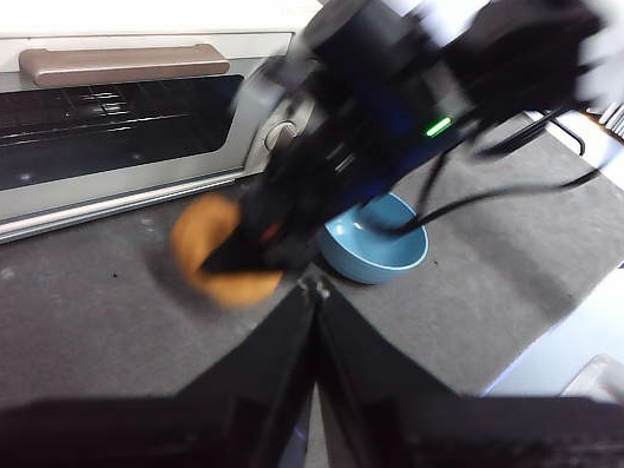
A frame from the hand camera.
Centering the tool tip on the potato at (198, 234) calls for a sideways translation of nine centimetres left.
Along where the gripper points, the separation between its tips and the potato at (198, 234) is twenty-eight centimetres.
